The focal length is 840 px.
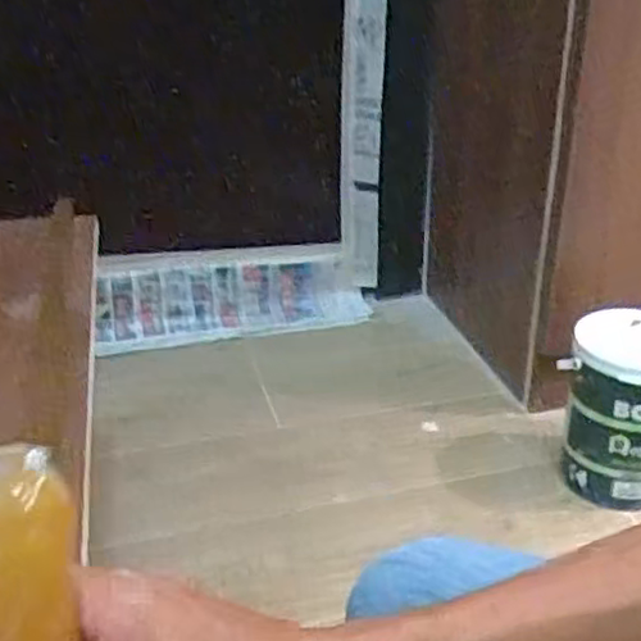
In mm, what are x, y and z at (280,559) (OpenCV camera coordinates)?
(-48, 286, 997)

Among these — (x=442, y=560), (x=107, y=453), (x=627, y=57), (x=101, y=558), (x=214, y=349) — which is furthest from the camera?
(x=214, y=349)

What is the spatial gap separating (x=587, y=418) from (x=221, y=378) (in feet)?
2.074

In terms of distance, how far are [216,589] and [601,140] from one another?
79.8cm

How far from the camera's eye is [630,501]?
1057 mm

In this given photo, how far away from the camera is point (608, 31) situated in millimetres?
1064

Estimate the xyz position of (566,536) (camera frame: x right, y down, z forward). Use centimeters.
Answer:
(30.6, 26.9, 100.7)

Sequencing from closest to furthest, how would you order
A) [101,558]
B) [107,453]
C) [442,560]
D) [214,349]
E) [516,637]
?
[516,637], [442,560], [101,558], [107,453], [214,349]

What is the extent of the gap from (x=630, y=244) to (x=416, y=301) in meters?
0.451

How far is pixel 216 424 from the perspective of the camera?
1.305m

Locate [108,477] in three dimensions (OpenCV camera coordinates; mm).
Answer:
(-287, 217, 1181)

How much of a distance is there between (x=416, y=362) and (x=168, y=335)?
440 millimetres

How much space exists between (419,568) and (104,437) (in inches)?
33.10

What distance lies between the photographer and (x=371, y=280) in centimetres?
164.5

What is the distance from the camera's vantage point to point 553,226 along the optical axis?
4.066 feet

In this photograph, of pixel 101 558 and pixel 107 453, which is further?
pixel 107 453

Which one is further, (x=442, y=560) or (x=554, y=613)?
(x=442, y=560)

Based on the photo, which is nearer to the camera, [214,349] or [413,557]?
[413,557]

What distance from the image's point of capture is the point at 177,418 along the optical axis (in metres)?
1.328

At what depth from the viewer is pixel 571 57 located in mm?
1083

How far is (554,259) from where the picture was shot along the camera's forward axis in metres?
1.276

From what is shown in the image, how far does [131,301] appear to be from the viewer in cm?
153.7

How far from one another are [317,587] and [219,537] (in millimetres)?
152
